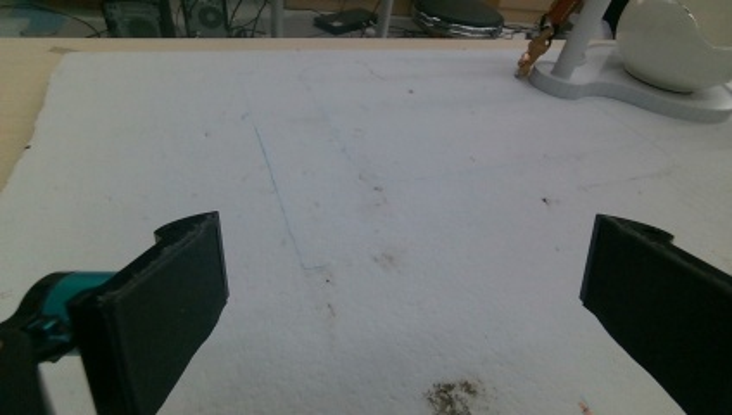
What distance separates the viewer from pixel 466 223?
0.226m

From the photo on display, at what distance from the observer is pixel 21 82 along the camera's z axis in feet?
0.967

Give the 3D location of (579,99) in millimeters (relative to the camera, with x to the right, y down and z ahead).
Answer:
(219, -111, 383)

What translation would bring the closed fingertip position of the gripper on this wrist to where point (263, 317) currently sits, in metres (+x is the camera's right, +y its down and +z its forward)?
(-0.055, 0.041, 0.052)

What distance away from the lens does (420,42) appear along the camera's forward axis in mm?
485

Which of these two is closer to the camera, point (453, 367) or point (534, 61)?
point (453, 367)

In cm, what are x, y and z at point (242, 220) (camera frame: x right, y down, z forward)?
(-6.7, 0.7, 20.3)

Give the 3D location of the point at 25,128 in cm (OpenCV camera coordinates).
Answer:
(-23.2, -5.4, 25.3)

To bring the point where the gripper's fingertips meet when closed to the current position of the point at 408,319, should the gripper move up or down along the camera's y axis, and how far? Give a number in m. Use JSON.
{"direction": "down", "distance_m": 0.044}

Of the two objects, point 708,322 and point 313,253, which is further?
point 313,253

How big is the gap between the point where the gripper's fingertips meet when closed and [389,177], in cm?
13.6

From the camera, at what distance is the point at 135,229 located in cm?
18.9

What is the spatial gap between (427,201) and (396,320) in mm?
87

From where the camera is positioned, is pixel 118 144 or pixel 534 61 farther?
pixel 534 61

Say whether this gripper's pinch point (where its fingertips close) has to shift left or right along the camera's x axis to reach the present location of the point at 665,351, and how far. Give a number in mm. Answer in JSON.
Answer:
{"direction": "right", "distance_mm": 47}

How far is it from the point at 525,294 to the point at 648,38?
0.349 meters

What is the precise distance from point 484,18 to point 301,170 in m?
1.222

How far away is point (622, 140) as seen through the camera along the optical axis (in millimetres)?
333

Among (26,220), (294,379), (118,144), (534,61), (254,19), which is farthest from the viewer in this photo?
(254,19)

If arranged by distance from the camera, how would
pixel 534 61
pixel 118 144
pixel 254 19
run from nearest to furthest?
pixel 118 144
pixel 534 61
pixel 254 19

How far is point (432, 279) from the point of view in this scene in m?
0.193

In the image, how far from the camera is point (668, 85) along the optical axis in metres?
0.391

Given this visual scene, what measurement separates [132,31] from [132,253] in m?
1.359

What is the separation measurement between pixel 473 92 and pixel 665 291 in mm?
319

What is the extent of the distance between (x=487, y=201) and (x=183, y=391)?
0.194 metres

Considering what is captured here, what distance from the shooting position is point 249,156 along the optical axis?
0.242 metres

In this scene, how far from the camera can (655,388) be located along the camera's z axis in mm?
167
